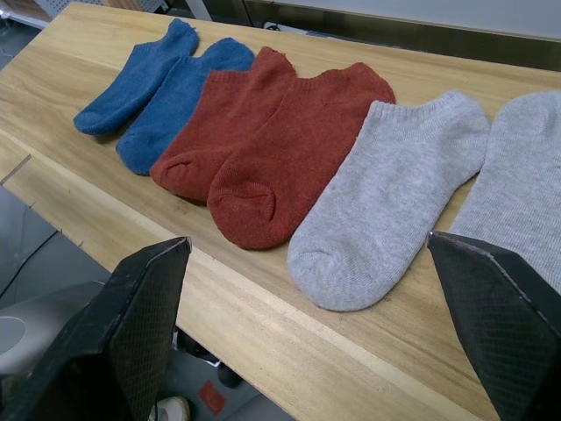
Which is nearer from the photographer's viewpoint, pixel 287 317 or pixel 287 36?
pixel 287 317

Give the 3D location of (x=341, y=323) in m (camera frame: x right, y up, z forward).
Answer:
(0.039, -0.073, 0.214)

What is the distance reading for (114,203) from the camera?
321 millimetres

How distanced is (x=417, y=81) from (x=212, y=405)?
2.814 feet

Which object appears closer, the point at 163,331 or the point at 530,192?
the point at 163,331

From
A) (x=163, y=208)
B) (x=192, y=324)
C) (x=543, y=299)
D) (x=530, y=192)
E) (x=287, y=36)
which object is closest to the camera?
(x=543, y=299)

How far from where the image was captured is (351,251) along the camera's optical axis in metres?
0.224

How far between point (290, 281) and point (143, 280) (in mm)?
171

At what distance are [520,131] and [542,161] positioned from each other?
0.027m

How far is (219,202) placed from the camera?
25.6 cm

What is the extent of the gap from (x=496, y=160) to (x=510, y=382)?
19.5 cm

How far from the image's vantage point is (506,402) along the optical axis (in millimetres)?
70

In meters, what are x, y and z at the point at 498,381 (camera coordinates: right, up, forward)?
(0.047, -0.037, 0.072)

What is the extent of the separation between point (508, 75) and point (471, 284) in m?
0.247

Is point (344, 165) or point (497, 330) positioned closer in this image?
point (497, 330)

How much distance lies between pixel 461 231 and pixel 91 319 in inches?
8.22

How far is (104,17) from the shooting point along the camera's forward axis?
1.688ft

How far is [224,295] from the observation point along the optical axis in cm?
24.7

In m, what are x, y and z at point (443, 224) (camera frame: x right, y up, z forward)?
(0.107, -0.012, 0.221)

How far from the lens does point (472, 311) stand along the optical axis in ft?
0.262

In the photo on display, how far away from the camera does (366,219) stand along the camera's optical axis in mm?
232

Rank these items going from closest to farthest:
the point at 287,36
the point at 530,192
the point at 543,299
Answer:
the point at 543,299, the point at 530,192, the point at 287,36

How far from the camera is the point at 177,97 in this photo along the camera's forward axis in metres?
0.355
